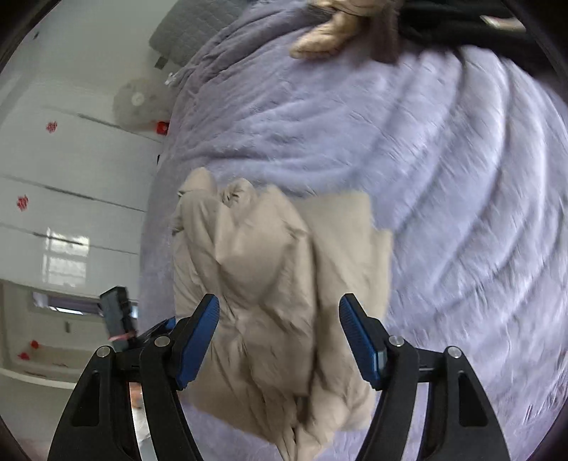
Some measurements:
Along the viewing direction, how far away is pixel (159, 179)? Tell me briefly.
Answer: Pixel (159, 179) sits about 896 mm away.
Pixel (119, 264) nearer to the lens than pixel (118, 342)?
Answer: no
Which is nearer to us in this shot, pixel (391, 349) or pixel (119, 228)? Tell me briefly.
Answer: Closer: pixel (391, 349)
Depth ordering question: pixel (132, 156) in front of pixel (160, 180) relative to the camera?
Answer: no
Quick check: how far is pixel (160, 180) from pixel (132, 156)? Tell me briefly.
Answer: approx 1180 mm
